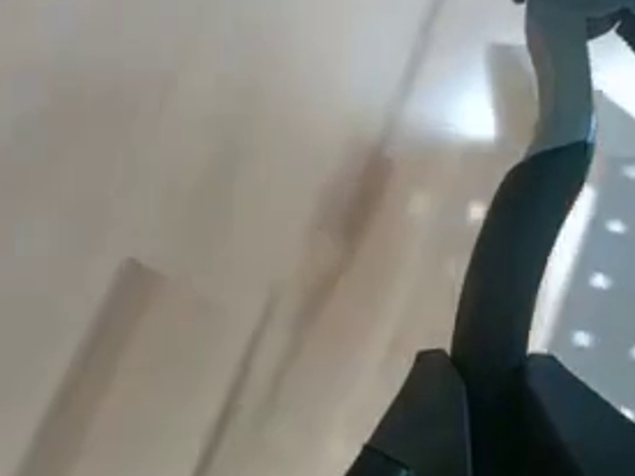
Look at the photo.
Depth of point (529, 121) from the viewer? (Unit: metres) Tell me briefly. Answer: The range from the camera to point (529, 121) is 0.287 metres.
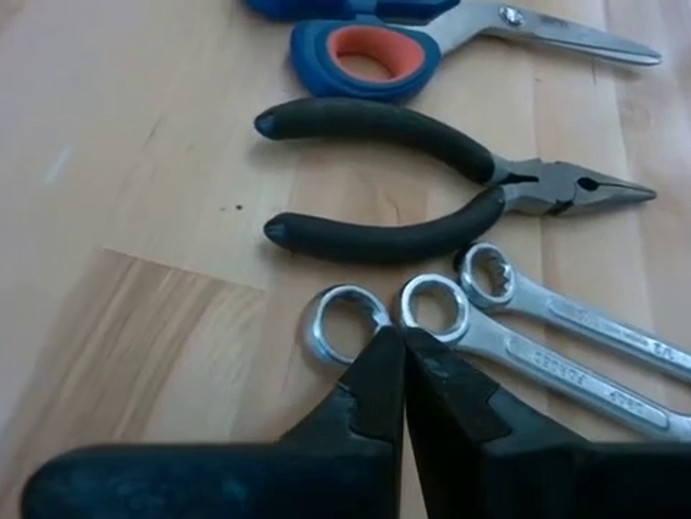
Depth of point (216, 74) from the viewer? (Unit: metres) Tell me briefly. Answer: The range from the camera to point (216, 74) is 0.148 metres.
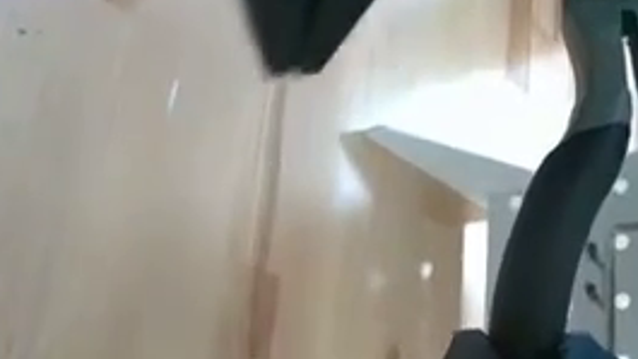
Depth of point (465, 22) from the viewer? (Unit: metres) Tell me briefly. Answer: The range from the camera to point (465, 22) is 0.390 metres.
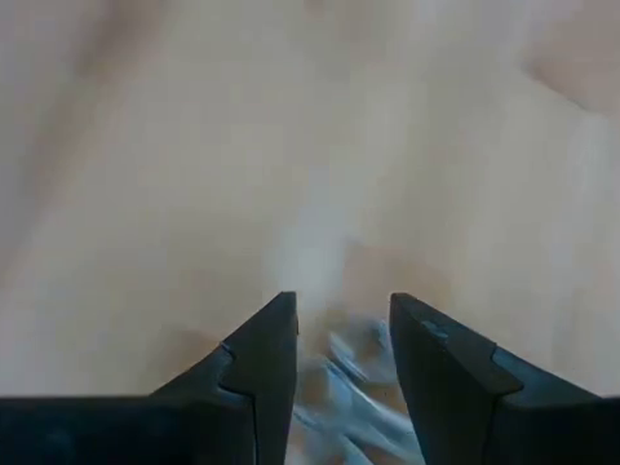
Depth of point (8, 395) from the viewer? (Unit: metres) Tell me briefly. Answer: The range from the camera to point (8, 395) is 0.122 metres.
